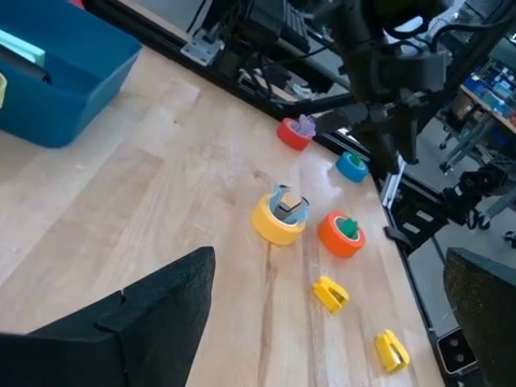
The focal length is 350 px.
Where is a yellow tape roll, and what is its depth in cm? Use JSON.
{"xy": [281, 232], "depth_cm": 39.4}
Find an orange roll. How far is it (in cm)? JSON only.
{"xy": [342, 245], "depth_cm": 44.7}
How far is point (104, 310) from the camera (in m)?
0.066
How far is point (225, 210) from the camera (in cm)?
39.5
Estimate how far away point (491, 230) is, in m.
3.754
